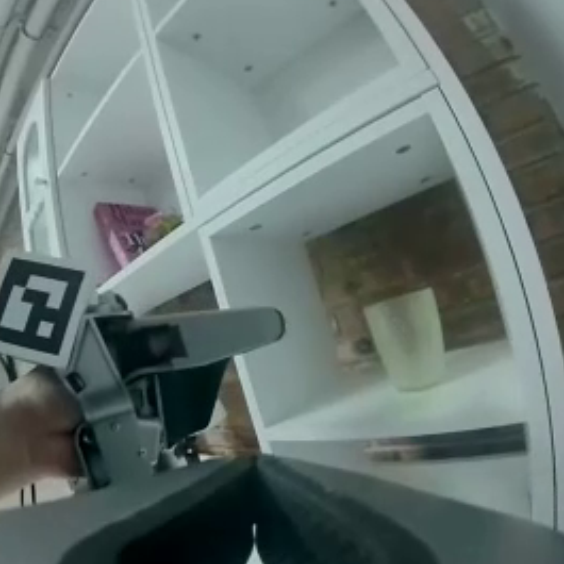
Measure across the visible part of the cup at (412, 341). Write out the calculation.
Actual size ≈ 7.0 cm
Opposite edges: (376, 353), (442, 333)
Apparent size = √((442 - 376)² + (353 - 333)²) = 69 px
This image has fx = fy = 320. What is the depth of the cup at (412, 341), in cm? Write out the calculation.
Depth = focal length × actual size / apparent size = 320 × 7.0 / 69 = 32.5 cm
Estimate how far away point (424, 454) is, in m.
0.52
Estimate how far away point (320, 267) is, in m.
0.62
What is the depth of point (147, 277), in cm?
52.7
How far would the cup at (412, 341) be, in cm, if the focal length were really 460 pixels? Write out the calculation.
Depth = focal length × actual size / apparent size = 460 × 7.0 / 69 = 46.7 cm
